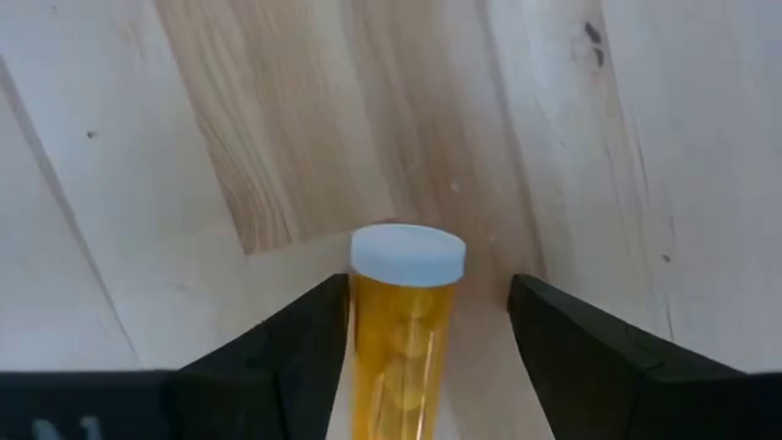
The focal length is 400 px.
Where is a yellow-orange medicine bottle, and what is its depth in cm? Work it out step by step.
Pixel: (406, 256)
Edges: (356, 331), (446, 331)
Size in the image = 446 - 356 = 90 px
True size ≈ 2.4 cm
Depth = focal length * true size / size in the image = 400 * 2.4 / 90 = 10.7 cm
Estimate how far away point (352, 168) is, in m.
0.104
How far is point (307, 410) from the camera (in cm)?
7.1
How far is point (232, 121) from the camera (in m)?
0.103
